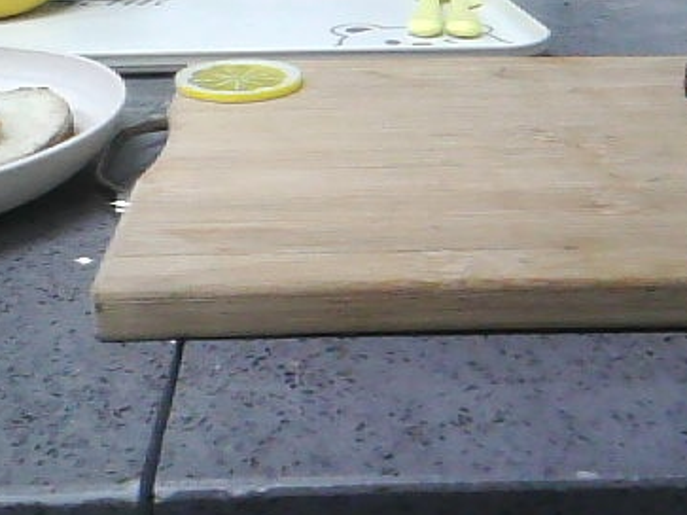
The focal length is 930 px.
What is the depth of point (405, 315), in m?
0.258
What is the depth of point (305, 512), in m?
0.208
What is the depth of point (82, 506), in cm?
20.3
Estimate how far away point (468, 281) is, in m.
0.256
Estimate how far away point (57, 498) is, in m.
0.203
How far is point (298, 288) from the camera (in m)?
0.255
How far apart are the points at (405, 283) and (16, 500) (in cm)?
11.2
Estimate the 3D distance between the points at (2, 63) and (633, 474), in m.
0.351
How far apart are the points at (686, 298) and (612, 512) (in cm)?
7.4
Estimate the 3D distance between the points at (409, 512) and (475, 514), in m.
0.015
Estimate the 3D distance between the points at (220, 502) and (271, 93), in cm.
23.5
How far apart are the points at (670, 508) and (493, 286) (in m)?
0.073
